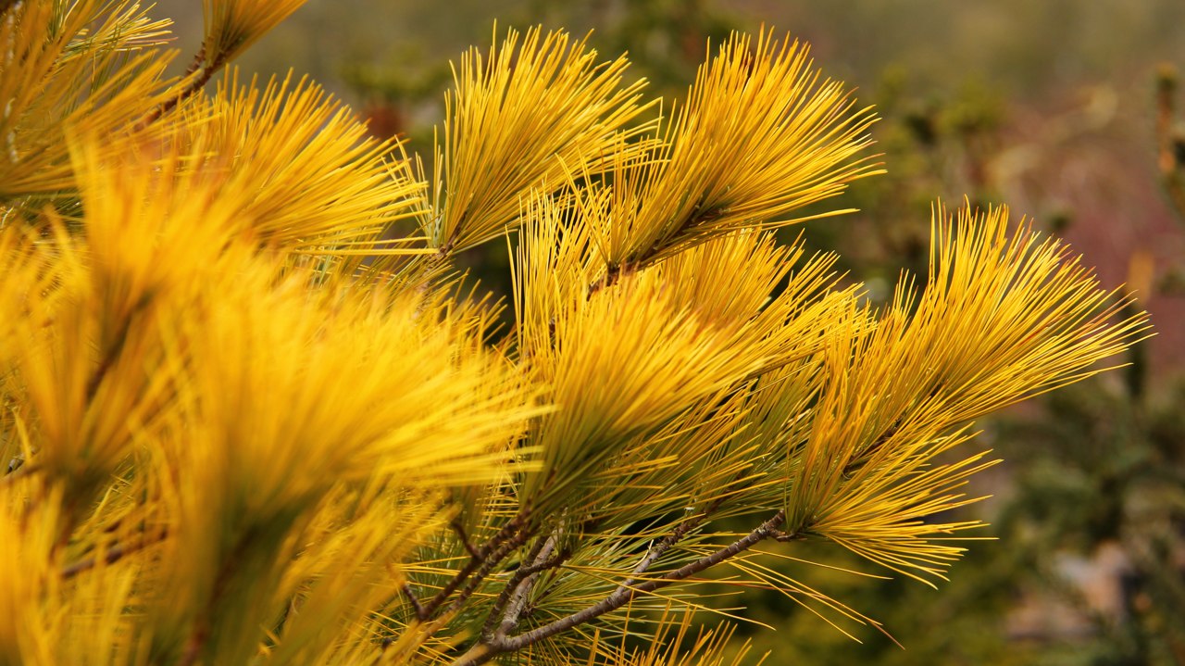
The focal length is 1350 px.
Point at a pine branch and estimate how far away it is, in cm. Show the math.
Pixel: (622, 594)
Endpoints: (454, 665), (783, 521)
Size in the image = √((783 - 454)² + (665 - 521)²) = 359 px
True size ≈ 13.5 cm
Depth = focal length · true size / size in the image = 1350 · 13.5 / 359 = 50.8 cm
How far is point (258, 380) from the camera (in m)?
0.363
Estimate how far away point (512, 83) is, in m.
0.579
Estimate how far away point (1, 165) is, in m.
0.460
